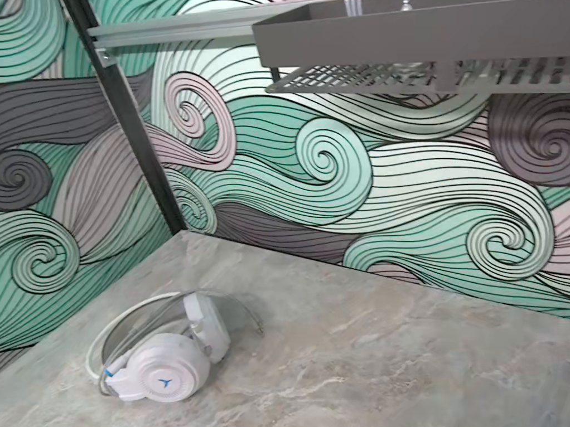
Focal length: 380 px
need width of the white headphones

The span of the white headphones from edge to edge is 7.2 inches.

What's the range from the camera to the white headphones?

The range from the camera to the white headphones is 18.5 inches.

